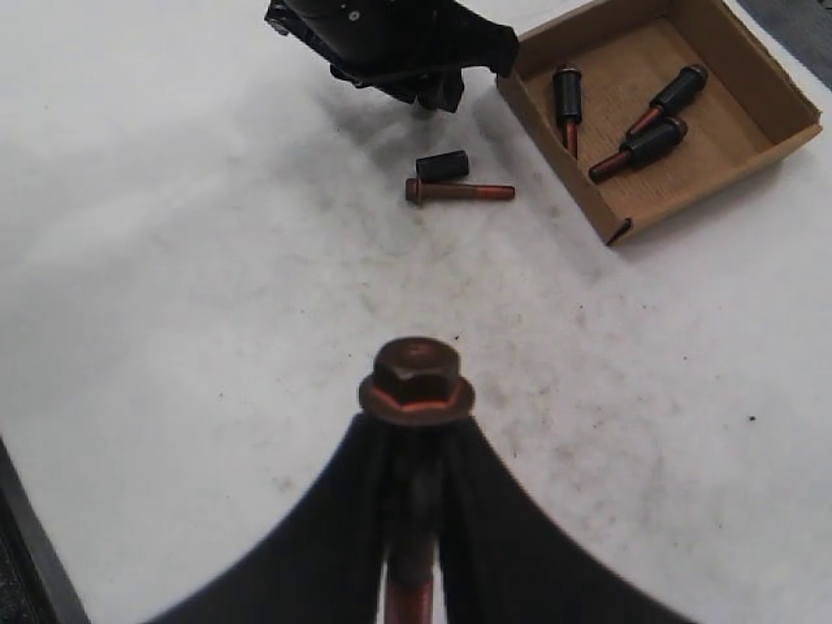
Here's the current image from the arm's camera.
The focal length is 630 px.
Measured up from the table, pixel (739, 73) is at 1.8 cm.
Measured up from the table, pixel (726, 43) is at 2.5 cm.
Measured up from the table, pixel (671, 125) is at 1.8 cm.
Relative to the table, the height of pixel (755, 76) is 2.6 cm.
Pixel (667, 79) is 0.0 cm above the table.
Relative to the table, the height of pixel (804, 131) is 4.0 cm.
